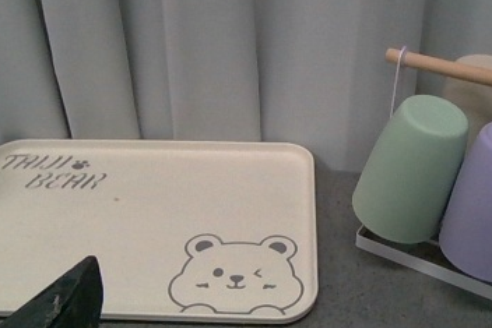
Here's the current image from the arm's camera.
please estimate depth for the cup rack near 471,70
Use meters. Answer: approx. 0.473 metres
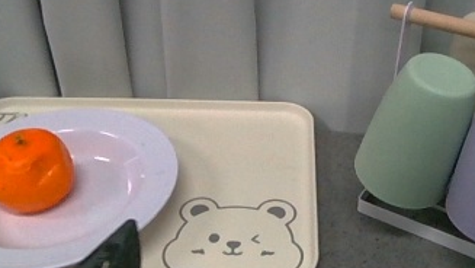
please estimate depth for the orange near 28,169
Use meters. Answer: approx. 0.493 metres
